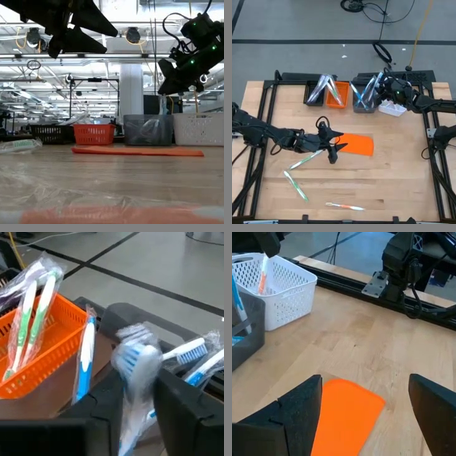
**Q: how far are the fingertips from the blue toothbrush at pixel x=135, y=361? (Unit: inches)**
Looks like 0.8 inches.

